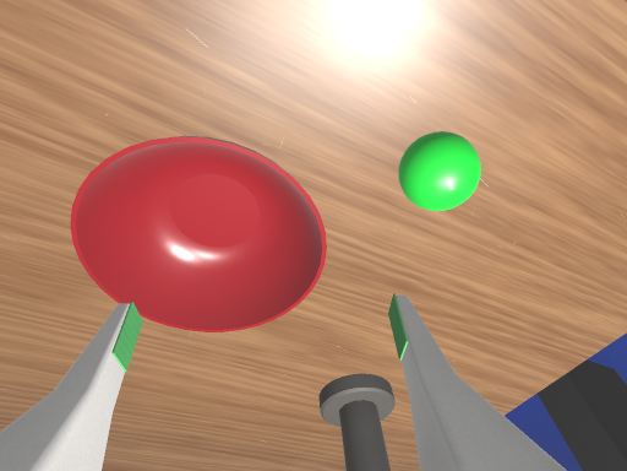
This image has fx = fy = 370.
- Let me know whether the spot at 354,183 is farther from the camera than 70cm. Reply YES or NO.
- NO
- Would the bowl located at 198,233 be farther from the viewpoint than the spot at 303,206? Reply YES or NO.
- YES
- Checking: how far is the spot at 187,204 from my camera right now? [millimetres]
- It's roughly 270mm from the lens.
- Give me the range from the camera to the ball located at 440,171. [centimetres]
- I'd estimate 22cm.
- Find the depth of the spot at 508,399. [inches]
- I'd estimate 19in.
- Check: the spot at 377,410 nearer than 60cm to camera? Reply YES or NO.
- YES
